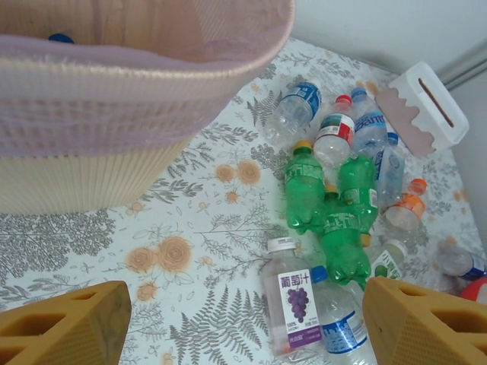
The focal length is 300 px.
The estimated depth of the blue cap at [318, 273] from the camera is 0.43 m.
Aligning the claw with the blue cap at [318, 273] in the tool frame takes 0.11 m to the right and 0.23 m down.
